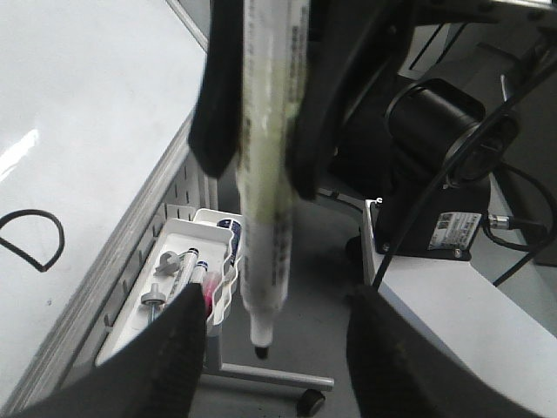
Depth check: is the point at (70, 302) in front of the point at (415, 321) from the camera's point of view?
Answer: Yep.
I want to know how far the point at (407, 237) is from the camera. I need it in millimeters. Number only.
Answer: 424
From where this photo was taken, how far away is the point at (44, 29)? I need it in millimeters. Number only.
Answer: 323
